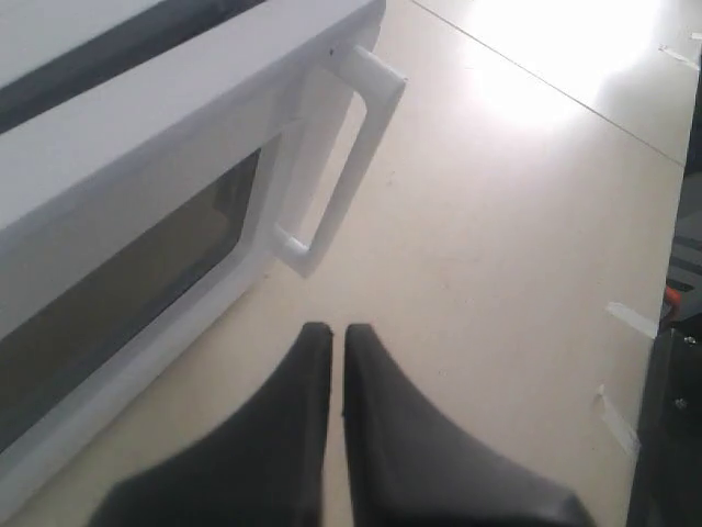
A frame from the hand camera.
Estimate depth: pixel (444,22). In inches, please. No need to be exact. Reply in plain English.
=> The scene depth at pixel (444,22) is 29 inches.
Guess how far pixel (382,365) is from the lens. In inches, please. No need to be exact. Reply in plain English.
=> Pixel (382,365) sits 4 inches from the camera.
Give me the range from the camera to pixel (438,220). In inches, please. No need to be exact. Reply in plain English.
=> By my estimate, pixel (438,220) is 21 inches from the camera.
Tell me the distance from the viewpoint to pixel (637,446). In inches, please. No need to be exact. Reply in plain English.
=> By my estimate, pixel (637,446) is 18 inches from the camera.
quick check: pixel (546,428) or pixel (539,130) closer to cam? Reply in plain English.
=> Looking at pixel (546,428) and pixel (539,130), the camera sits closer to pixel (546,428).
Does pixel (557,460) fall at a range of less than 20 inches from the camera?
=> yes
